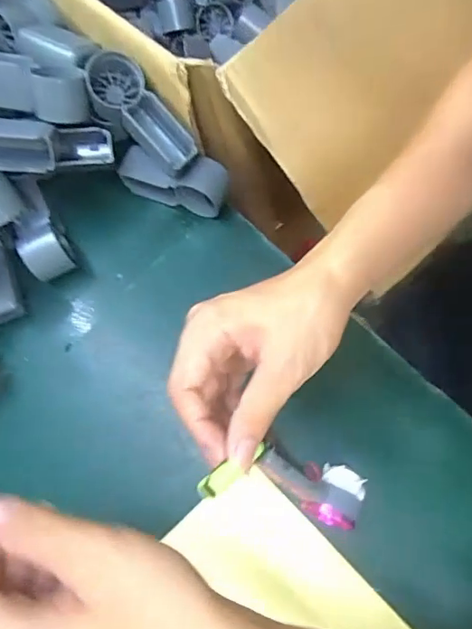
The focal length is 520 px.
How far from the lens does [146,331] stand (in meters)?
0.437

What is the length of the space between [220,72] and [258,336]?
196 mm

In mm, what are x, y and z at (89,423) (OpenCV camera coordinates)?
(-115, 91, 412)

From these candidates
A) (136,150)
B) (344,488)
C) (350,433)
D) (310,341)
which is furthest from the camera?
(136,150)

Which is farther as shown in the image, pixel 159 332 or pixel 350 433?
pixel 159 332

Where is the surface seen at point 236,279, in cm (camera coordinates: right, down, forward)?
(0.2, -2.5, 44.1)

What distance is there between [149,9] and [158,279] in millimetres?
410

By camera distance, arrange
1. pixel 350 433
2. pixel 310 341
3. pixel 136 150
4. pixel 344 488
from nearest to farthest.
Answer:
pixel 310 341 < pixel 344 488 < pixel 350 433 < pixel 136 150

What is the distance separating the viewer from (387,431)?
0.375 metres

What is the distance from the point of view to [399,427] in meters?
0.375

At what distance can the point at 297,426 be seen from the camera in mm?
383

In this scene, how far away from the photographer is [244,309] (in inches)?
11.41

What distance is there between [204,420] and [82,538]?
0.091 metres

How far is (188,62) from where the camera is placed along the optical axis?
368 mm

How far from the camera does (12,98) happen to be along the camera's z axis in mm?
407

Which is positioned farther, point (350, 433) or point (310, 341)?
point (350, 433)

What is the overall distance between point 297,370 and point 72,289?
0.769 ft

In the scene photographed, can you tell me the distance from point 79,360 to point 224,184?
185 mm

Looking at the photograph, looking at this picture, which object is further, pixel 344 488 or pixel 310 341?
pixel 344 488

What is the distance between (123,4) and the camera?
67.6 cm

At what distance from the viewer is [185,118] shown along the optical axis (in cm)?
39.9

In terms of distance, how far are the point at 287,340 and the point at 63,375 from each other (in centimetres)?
21.9

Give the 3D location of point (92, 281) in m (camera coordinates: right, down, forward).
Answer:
(-0.118, -0.023, 0.447)
